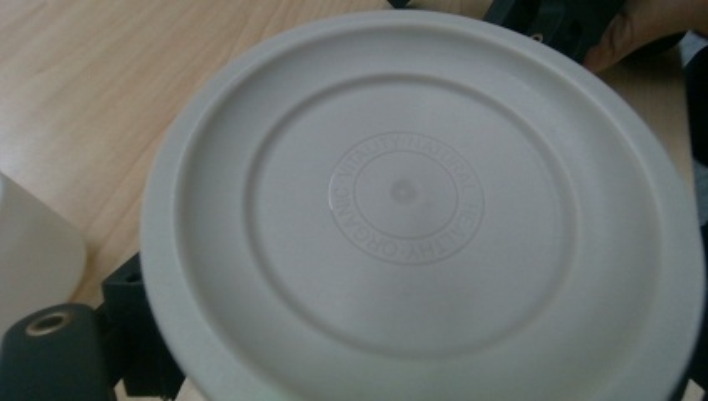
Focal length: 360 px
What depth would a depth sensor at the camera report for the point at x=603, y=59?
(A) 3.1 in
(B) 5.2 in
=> B
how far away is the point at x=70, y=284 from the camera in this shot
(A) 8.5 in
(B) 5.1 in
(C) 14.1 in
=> B
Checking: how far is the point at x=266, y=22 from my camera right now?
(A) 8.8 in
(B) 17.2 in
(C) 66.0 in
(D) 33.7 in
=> A
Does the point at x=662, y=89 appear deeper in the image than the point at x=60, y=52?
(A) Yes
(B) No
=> B
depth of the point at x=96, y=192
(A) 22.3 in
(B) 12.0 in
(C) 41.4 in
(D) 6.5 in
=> D
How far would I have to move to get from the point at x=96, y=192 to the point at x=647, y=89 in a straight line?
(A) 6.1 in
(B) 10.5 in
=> B
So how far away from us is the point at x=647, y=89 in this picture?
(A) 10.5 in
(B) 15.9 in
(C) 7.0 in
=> C
